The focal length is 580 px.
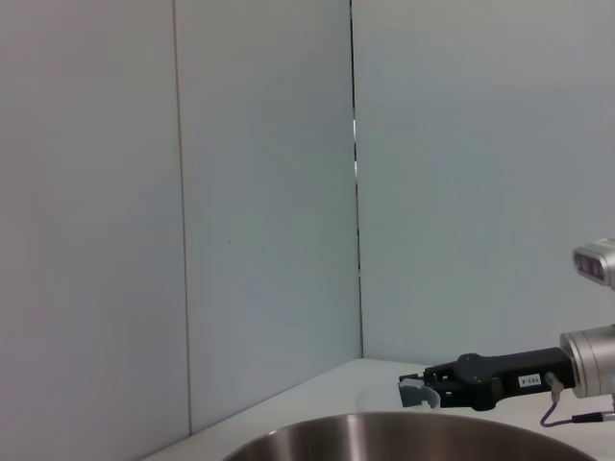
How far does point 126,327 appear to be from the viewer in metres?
0.57

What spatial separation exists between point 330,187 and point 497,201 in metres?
0.24

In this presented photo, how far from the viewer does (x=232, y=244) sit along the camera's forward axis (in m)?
0.70

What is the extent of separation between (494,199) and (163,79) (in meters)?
0.49

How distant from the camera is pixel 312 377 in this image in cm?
84.5

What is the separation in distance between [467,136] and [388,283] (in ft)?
0.85

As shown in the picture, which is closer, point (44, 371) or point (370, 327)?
point (44, 371)

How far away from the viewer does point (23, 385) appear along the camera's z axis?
0.49 metres

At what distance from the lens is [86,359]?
53.6cm

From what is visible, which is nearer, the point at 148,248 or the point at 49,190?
the point at 49,190

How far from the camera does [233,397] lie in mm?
704

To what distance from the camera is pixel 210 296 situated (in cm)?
67.1

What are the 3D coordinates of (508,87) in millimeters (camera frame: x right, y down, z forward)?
(287, -200, 814)

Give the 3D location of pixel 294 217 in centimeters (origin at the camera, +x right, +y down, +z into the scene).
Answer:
(-0.9, -2.1, 81.0)

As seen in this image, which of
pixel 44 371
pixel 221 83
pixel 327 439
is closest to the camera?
pixel 327 439

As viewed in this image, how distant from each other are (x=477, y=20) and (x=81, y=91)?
0.56m

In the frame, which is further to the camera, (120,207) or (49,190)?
(120,207)

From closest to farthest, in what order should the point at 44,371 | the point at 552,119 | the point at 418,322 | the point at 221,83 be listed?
the point at 44,371 → the point at 221,83 → the point at 552,119 → the point at 418,322

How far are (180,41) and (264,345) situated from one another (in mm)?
381

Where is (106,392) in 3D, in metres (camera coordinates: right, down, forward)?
(-0.183, 0.150, 0.554)

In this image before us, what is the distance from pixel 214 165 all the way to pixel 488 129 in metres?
0.40

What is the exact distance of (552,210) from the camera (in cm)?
79.7

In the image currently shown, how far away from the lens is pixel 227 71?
69.4 cm
